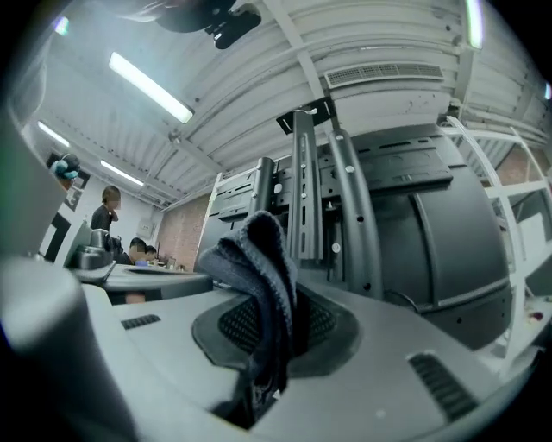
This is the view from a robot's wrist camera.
For my depth test, please say which of the spot at pixel 179,187 and the spot at pixel 241,261 is the farther object.

the spot at pixel 179,187

Is the spot at pixel 359,279 farther from the camera than the spot at pixel 187,252, or is it the other way around?

the spot at pixel 187,252

Distance of the spot at pixel 344,166 from the lens?

8.6 in

I need to know which is nearer the camera, the spot at pixel 332,254 or the spot at pixel 348,232.

the spot at pixel 348,232

Taking depth into account, what's the distance between the spot at pixel 359,279 and the spot at pixel 187,252?

116.9 in

